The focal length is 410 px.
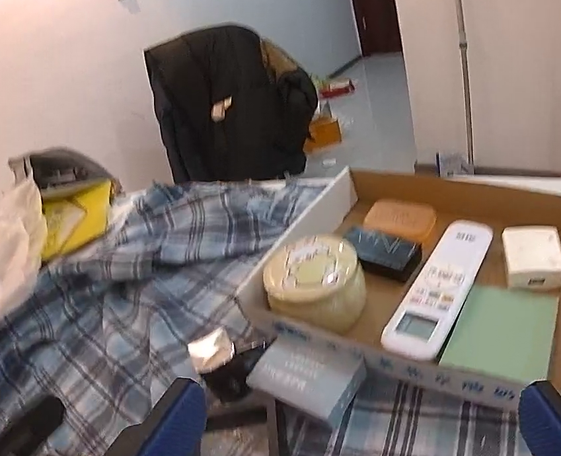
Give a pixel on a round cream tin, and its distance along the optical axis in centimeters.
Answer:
(313,269), 27.8 centimeters

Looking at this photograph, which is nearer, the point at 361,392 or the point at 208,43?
the point at 361,392

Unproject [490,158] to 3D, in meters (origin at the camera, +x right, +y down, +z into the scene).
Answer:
(0.889, -0.318, 1.570)

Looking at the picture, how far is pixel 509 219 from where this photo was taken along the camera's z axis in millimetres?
311

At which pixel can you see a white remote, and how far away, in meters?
(437, 291), 0.268 meters

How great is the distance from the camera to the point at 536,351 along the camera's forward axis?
0.210 metres

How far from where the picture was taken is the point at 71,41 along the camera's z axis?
1.565 m

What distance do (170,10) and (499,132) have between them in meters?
1.840

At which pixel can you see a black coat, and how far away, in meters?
(229, 100), 1.473 meters

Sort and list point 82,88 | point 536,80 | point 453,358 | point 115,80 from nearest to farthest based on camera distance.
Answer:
point 453,358 → point 536,80 → point 82,88 → point 115,80

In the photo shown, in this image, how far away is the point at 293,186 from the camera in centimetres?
47.8

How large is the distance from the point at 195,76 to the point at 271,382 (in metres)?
1.426

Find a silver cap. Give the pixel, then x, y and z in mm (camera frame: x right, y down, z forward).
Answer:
(219,364), at (-41, 85, 248)

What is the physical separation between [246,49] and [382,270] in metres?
1.327

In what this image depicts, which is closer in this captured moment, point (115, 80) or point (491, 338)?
point (491, 338)

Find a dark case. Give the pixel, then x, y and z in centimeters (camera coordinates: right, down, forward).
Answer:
(384, 252), at (8.3, 1.9, 31.7)

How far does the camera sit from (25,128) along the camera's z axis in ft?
4.790

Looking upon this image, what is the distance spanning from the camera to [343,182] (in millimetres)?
386

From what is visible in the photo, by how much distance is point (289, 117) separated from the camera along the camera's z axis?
150.7cm

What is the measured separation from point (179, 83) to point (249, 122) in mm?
321

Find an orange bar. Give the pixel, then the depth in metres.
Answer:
(401, 217), 0.342 metres

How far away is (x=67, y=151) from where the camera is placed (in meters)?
0.592

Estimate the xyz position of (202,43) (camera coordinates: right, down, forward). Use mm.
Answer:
(-320, -701, 1423)
